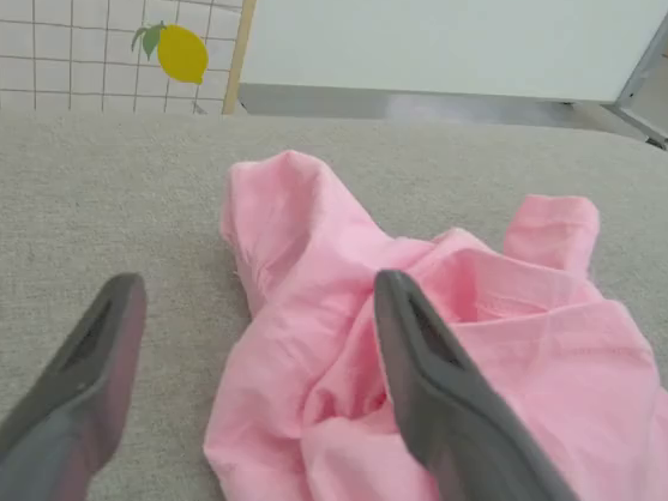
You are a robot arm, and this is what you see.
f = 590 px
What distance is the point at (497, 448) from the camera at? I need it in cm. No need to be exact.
8
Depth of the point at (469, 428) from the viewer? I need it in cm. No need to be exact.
8
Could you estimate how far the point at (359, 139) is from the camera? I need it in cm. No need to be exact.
44
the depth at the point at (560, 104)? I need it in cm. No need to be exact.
164
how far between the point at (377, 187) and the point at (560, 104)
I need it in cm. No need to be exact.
141
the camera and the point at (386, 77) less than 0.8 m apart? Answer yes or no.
no
